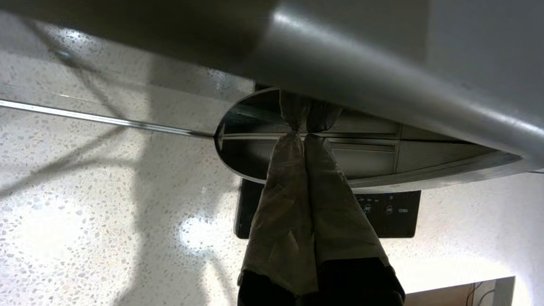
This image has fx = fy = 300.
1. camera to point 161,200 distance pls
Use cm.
Roughly 30.6 centimeters
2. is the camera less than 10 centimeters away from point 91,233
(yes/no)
No
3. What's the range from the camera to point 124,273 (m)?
Roughly 0.294 meters
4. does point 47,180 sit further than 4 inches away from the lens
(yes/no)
Yes
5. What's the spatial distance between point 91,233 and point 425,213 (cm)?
Roughly 49.4 centimeters
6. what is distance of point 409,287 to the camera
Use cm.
Roughly 50.7 centimeters
